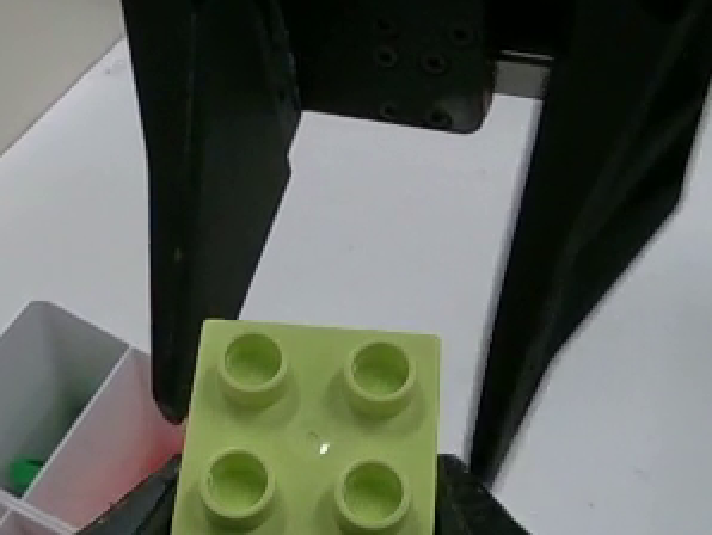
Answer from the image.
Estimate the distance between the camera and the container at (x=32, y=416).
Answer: 442 millimeters
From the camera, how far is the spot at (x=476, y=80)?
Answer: 184 millimeters
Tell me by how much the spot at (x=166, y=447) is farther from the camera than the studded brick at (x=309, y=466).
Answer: 361 millimeters
